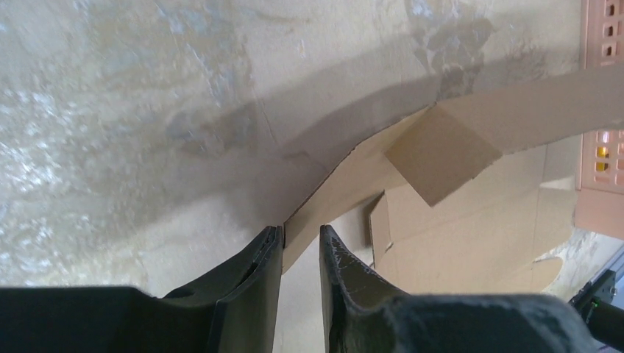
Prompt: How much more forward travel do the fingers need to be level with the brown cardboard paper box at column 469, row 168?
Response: 2.5 centimeters

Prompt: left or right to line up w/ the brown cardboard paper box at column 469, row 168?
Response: Right

